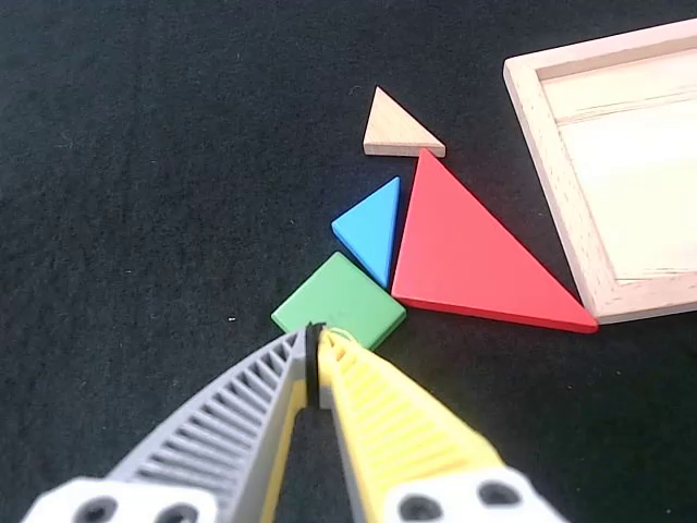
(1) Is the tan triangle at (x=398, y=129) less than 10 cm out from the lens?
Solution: No
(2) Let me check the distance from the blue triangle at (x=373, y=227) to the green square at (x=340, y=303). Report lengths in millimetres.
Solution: 31 mm
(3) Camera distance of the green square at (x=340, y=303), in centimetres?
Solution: 17.0 cm
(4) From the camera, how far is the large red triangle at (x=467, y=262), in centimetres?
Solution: 16.8 cm
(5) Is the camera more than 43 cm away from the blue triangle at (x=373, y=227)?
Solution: No
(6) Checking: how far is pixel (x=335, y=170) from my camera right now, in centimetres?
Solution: 20.4 cm
